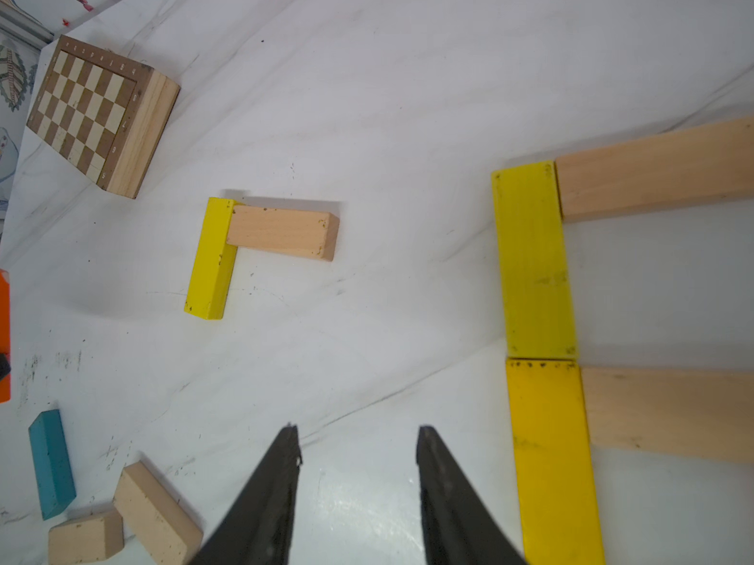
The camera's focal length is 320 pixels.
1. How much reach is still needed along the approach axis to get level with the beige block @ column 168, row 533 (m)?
Roughly 0.063 m ahead of the tips.
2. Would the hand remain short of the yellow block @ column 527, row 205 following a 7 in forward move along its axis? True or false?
false
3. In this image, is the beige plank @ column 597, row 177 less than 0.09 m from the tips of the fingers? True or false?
false
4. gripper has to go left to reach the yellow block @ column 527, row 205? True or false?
false
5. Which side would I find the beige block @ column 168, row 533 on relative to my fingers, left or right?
It's left for the beige block @ column 168, row 533.
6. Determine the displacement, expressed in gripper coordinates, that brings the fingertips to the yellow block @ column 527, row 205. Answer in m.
Go 0.085 m to the right, 0.041 m up and 0.094 m forward.
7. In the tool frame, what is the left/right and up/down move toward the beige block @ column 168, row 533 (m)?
The sideways and vertical offset from the gripper's axis to the beige block @ column 168, row 533 is 0.134 m to the left and 0.176 m down.
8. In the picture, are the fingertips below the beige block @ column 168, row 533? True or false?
False.
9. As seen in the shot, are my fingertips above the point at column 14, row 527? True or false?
True.
